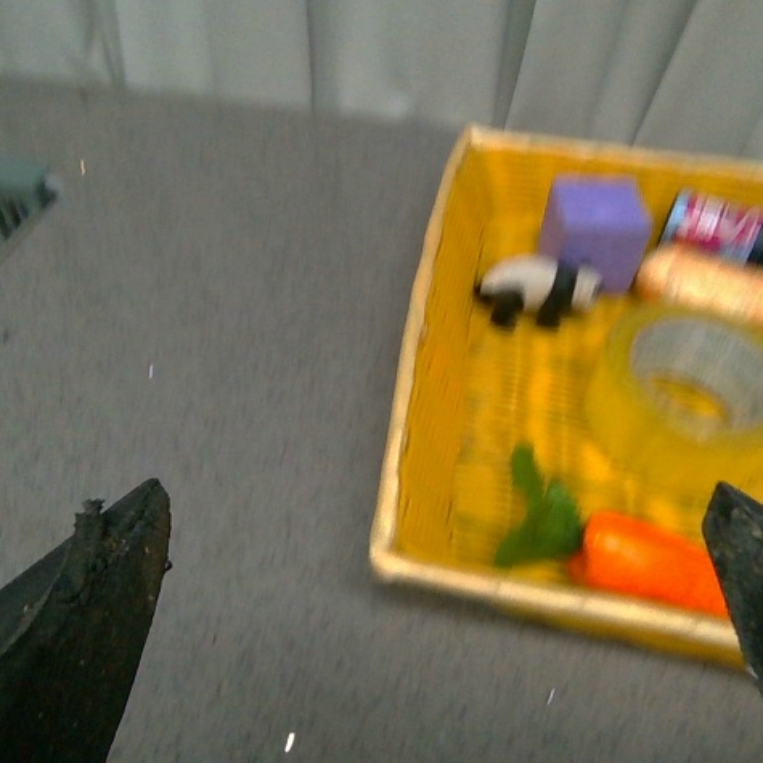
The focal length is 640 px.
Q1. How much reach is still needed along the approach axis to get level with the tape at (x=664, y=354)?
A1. 0.287 m from the fingertips.

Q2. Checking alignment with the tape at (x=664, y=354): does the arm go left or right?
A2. Going by the photo, right.

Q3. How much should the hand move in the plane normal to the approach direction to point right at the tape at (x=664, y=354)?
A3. It's 0.178 m right and 0.120 m down in the gripper's frame.

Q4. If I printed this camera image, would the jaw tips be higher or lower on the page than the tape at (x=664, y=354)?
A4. The jaw tips are lower in the camera image.

